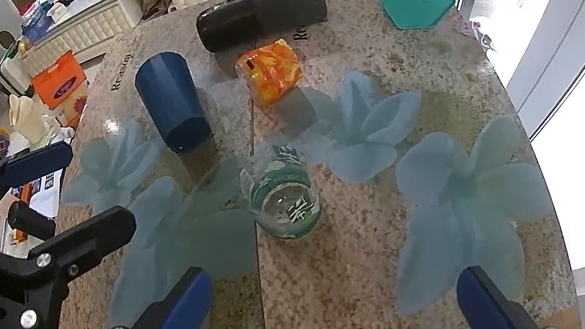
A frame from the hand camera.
[request] I'm curious how wide the orange cup at column 273, row 76 is. Answer in millimetres.
[reply] 63 millimetres
[request] Distance from camera: which is greater, the black cup at column 262, row 11 or the speckled flower-print table at column 359, row 308?
[reply] The black cup
[request] Not the pixel distance, the real one: how far is the low white cabinet at column 131, row 4 from the dark blue cup at column 174, row 103? Answer in millimetres.
[reply] 1868 millimetres
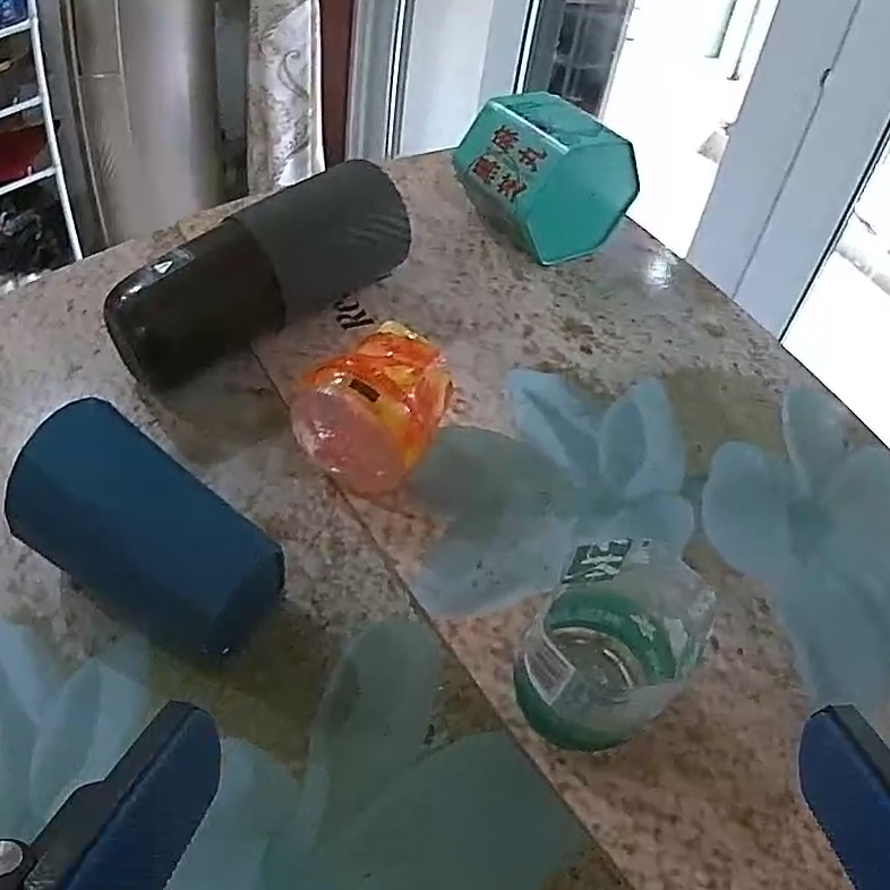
[request] Distance from camera: which is greater, the black cup at column 258, row 274 or the speckled flower-print table at column 649, row 846?
[reply] The black cup
[request] Not the pixel distance, the real one: how far is the orange cup at column 371, row 412 from the dark blue cup at column 142, row 531? Answer in millimetres.
[reply] 110 millimetres
